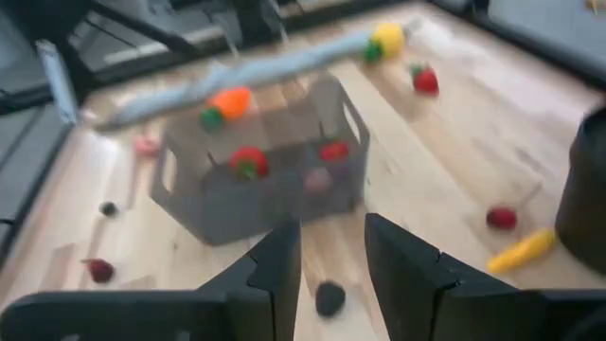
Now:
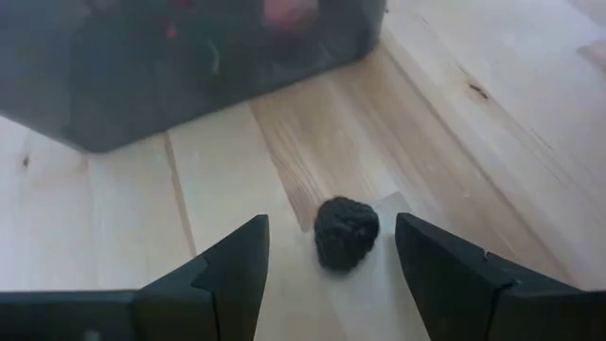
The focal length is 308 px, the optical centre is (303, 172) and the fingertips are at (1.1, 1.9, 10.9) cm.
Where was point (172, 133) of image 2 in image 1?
[251, 239]
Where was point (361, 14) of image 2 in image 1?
[352, 183]
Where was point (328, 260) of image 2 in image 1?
[321, 310]
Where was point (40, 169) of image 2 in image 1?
[183, 252]
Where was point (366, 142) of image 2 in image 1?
[348, 256]
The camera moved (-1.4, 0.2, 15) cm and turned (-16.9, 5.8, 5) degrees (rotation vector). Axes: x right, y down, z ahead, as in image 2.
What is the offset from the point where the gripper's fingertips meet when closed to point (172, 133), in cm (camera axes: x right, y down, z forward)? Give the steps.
In image 1: (251, 239)
Lens distortion: small
Without the rotation = (251, 239) rotated by (16.9, -5.8, -5) degrees = (222, 153)
Shift in x = 222 − 172 = 50 px
Pixels from centre = 222 − 303 = -81 px
Depth = (focal length × move right − pixels from centre × move ahead) ÷ shift = (308 × (-1.4) − (-81) × 15) ÷ 50 = (-431.2 − (-1215)) ÷ 50 = 783.8 ÷ 50 = 15.7 cm
Right of the camera = (x − centre x) × depth ÷ focal length = (172 − 303) × 15.7 ÷ 308 = -6.7 cm
Down from the camera = (y − centre y) × depth ÷ focal length = (133 − 172) × 15.7 ÷ 308 = -2.0 cm
From the fingertips = (right, down, depth) − fingertips = (-6.7, -2.0, 15.7) − (1.1, 1.9, 10.9) = (-7.8, -3.9, 4.8) cm
Would the fingertips close on that exact spot? no
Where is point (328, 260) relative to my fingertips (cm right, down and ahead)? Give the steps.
In image 1: (321, 310)
Lens distortion: small
Without the rotation = (321, 310) rotated by (16.9, -5.8, -5) degrees = (297, 210)
Shift in y = 210 − 260 = -50 px
Pixels from centre = 210 − 172 = 38 px
Depth = (focal length × move down − pixels from centre × move ahead) ÷ shift = (308 × 0.2 − 38 × 15) ÷ (-50) = (61.6 − 570) ÷ (-50) = -508.4 ÷ (-50) = 10.2 cm
Right of the camera = (x − centre x) × depth ÷ focal length = (328 − 303) × 10.2 ÷ 308 = 0.8 cm
Down from the camera = (y − centre y) × depth ÷ focal length = (260 − 172) × 10.2 ÷ 308 = 2.9 cm
From the fingertips = (right, down, depth) − fingertips = (0.8, 2.9, 10.2) − (1.1, 1.9, 10.9) = (-0.3, 1.0, -0.7) cm
Would the fingertips close on that exact spot? yes
